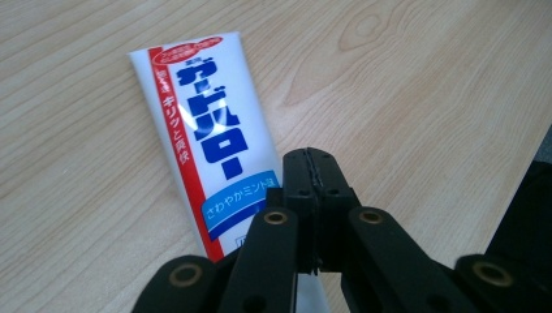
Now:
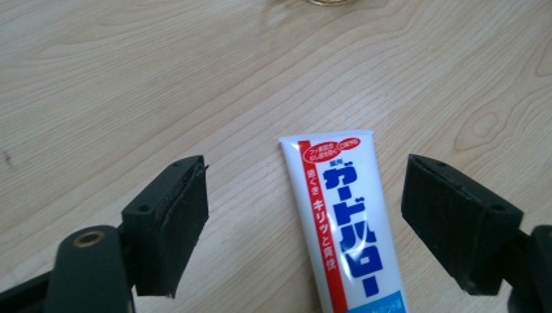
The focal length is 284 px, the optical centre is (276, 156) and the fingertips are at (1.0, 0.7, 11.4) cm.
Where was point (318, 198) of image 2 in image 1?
[168, 95]
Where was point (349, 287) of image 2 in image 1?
[205, 174]
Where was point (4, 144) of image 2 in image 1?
out of view
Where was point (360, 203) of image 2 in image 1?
[219, 91]
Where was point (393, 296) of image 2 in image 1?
[263, 175]
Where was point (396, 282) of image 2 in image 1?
[267, 161]
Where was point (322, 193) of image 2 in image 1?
[173, 90]
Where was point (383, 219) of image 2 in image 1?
[250, 103]
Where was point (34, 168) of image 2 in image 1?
out of view
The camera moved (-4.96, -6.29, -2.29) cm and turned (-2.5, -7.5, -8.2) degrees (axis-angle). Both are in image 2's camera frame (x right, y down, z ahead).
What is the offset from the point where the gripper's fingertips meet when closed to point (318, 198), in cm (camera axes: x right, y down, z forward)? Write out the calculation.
In image 1: (168, 95)
Lens distortion: small
With the camera's turn undone = (168, 95) rotated by (2.5, 7.5, 8.2) degrees = (218, 73)
Parallax in y = 73 - 198 = -125 px
Pixels from centre = 73 - 156 = -83 px
Depth = (focal length × move down - pixels from centre × move ahead) / parallax = (284 × (-6.29) - (-83) × (-2.29)) / (-125) = (-1786.36 - 190.07) / (-125) = -1976.43 / (-125) = 15.8 cm
Right of the camera = (x - centre x) × depth / focal length = (318 - 276) × 15.8 / 284 = 2.3 cm
Down from the camera = (y - centre y) × depth / focal length = (198 - 156) × 15.8 / 284 = 2.3 cm
Offset = (right, down, depth) - fingertips = (2.3, 2.3, 15.8) - (1.0, 0.7, 11.4) = (1.3, 1.6, 4.4) cm
Is that point where the fingertips would close? no
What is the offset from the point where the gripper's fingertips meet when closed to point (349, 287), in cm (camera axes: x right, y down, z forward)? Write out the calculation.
In image 1: (205, 174)
Lens distortion: small
With the camera's turn undone = (205, 174) rotated by (2.5, 7.5, 8.2) degrees = (242, 154)
Parallax in y = 154 - 287 = -133 px
Pixels from centre = 154 - 156 = -2 px
Depth = (focal length × move down - pixels from centre × move ahead) / parallax = (284 × (-6.29) - (-2) × (-2.29)) / (-133) = (-1786.36 - 4.58) / (-133) = -1790.94 / (-133) = 13.5 cm
Right of the camera = (x - centre x) × depth / focal length = (349 - 276) × 13.5 / 284 = 3.5 cm
Down from the camera = (y - centre y) × depth / focal length = (287 - 156) × 13.5 / 284 = 6.2 cm
Offset = (right, down, depth) - fingertips = (3.5, 6.2, 13.5) - (1.0, 0.7, 11.4) = (2.5, 5.5, 2.1) cm
Is that point where the fingertips would close? no
